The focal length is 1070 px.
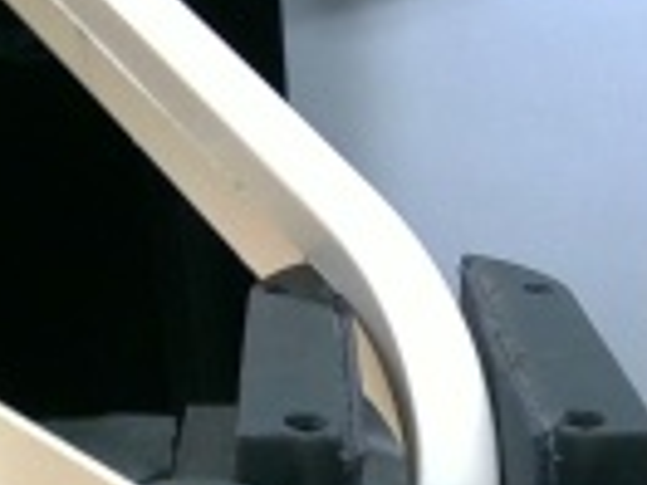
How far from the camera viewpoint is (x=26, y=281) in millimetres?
1663

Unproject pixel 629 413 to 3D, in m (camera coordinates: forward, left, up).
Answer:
(0.079, -0.023, -0.013)

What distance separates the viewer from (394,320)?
89mm

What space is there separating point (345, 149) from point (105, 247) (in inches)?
17.43

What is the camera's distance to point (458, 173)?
1717 millimetres

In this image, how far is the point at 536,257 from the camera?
1.67 metres

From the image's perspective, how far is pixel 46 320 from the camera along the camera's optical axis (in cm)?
170.5

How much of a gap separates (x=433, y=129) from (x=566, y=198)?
0.810ft

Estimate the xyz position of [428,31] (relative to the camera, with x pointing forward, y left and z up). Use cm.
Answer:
(167.0, -16.4, 32.6)

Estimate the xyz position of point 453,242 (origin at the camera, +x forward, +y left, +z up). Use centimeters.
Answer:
(176.7, -21.4, -0.1)

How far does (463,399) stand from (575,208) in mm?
1558

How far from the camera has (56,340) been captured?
1724 millimetres

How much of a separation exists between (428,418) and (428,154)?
167.3 cm

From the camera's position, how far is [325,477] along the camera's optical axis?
76mm

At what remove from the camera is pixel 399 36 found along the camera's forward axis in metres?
1.71

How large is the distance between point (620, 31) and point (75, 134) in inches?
32.61

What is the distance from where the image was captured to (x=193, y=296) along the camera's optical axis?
1.71m
